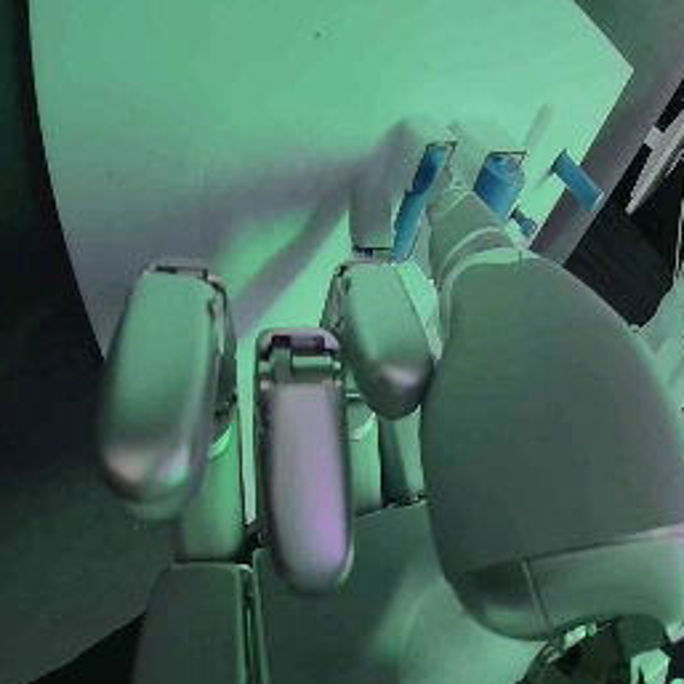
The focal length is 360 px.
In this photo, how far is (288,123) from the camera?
0.098 m

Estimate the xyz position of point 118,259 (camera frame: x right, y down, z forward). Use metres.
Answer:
(-0.065, -0.017, 0.093)

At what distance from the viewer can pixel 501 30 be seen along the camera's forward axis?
0.366 ft

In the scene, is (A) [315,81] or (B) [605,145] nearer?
(A) [315,81]

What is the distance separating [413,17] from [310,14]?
0.037 meters

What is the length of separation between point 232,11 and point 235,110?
0.071 feet

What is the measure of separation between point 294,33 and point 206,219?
5.0 centimetres

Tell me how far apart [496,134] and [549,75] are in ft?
0.181

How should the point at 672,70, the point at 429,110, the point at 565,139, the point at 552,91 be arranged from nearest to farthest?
1. the point at 429,110
2. the point at 552,91
3. the point at 565,139
4. the point at 672,70

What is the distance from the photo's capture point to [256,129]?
0.093m

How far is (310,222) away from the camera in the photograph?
132mm

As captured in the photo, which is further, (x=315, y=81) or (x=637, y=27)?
(x=637, y=27)

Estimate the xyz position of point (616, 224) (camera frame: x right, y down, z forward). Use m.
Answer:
(1.874, -0.633, 1.911)

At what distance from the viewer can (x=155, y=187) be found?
8.7cm

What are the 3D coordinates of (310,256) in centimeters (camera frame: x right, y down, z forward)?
(-1.3, -2.7, 14.6)

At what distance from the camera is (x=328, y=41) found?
85 mm

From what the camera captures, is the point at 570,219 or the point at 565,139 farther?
the point at 570,219

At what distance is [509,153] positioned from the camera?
0.141 metres

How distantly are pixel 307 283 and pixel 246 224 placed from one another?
4.6 centimetres

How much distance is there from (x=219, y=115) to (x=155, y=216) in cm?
2.8

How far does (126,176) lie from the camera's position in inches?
3.15

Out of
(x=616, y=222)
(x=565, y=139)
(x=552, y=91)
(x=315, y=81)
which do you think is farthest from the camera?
(x=616, y=222)

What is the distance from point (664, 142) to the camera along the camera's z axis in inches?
39.23
